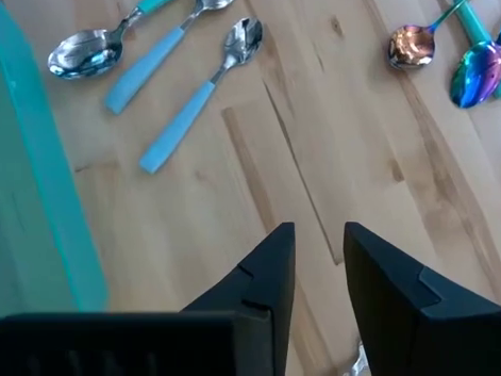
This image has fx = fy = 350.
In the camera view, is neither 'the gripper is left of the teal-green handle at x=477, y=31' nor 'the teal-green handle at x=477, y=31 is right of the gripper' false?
yes
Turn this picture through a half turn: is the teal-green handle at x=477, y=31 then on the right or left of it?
left
